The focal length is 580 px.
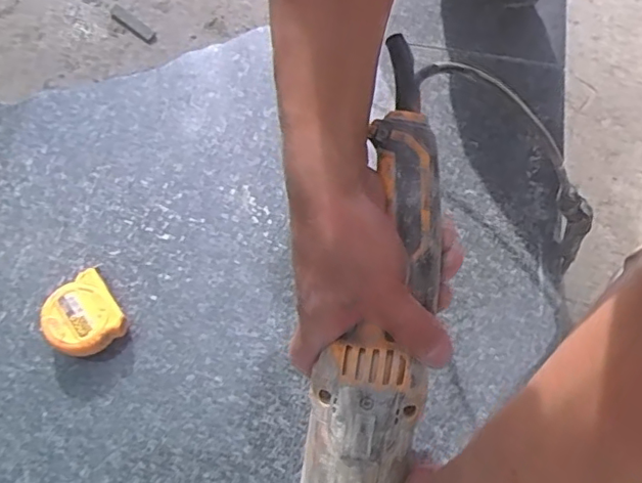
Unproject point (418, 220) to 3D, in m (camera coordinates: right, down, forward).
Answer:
(0.054, -0.012, 0.319)

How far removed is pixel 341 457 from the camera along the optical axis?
1.050ft

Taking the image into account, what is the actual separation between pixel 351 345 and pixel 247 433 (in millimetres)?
180

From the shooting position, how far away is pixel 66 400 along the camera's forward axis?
463mm

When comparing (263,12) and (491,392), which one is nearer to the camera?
(491,392)

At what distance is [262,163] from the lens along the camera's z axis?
539mm

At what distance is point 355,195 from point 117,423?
0.293 m

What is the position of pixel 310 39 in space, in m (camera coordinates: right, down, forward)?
(-0.005, -0.097, 0.280)

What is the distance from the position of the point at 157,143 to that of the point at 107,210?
0.254ft

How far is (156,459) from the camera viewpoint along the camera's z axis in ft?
1.471

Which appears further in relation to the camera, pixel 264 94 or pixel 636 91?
pixel 636 91

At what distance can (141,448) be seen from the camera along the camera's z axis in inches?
17.75

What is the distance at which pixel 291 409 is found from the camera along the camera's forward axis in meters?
0.465

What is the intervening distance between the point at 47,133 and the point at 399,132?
1.237 ft

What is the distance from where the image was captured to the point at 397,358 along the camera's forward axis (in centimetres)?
31.7

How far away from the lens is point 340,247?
291mm

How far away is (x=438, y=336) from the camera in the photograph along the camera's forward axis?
31.2 cm

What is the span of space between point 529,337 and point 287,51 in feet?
1.088

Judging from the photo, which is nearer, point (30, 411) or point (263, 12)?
point (30, 411)

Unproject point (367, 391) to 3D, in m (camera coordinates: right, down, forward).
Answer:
(0.025, 0.081, 0.314)

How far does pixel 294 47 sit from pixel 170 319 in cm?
28.4

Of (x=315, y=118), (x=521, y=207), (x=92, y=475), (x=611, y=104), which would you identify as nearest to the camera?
(x=315, y=118)

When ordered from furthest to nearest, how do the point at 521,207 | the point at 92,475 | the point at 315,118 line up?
1. the point at 521,207
2. the point at 92,475
3. the point at 315,118
